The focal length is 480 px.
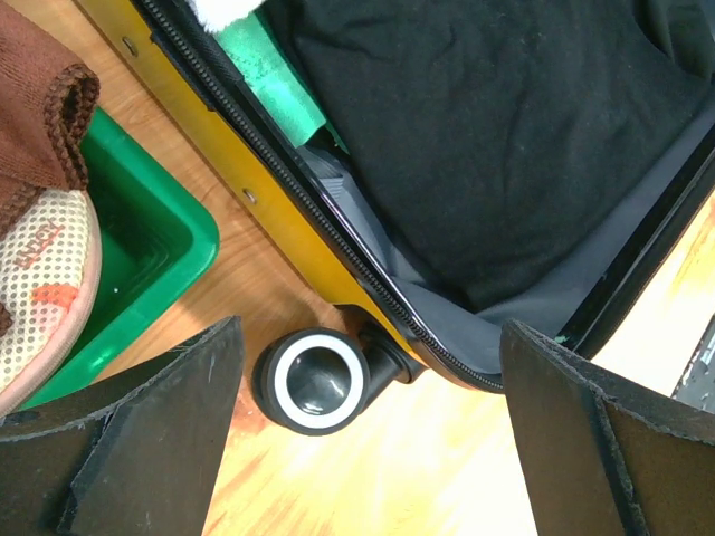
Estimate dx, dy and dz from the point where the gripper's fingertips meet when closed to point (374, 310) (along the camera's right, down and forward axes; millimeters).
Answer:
(4, 1, 73)

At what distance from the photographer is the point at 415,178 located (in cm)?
27.5

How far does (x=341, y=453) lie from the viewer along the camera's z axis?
29.2 centimetres

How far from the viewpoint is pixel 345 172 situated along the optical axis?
0.273 m

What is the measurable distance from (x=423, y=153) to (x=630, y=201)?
0.129m

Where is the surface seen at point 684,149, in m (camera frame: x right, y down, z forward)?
(0.210, -0.076, 0.299)

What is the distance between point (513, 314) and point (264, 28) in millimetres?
202

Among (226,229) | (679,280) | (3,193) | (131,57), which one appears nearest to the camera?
(3,193)

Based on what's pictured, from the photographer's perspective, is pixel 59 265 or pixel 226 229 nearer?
pixel 59 265

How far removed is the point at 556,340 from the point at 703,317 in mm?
338

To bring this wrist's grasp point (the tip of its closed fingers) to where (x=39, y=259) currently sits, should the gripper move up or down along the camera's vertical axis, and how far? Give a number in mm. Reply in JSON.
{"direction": "up", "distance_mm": 22}

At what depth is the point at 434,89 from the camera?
0.921ft

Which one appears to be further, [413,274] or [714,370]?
[714,370]

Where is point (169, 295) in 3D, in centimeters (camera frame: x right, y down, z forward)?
(-7.8, 1.1, 20.3)

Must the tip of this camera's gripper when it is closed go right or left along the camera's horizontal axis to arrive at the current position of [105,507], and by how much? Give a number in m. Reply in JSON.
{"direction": "left", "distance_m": 0.042}

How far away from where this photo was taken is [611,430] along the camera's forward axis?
7.9 cm

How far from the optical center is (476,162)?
0.285 meters

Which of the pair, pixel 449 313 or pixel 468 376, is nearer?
pixel 468 376

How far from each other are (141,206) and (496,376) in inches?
6.98

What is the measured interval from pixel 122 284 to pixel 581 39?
32.3 centimetres

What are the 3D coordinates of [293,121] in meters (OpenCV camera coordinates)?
(-0.033, -0.077, 0.256)

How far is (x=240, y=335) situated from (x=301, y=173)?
0.214 ft

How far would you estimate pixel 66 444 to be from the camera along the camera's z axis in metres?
0.064

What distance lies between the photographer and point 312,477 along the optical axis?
283 mm

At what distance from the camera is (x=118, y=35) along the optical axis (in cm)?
22.7

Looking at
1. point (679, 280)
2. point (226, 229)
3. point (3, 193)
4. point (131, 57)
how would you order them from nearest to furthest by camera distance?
point (3, 193), point (131, 57), point (226, 229), point (679, 280)

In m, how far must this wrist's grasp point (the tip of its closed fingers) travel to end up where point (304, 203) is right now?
0.060
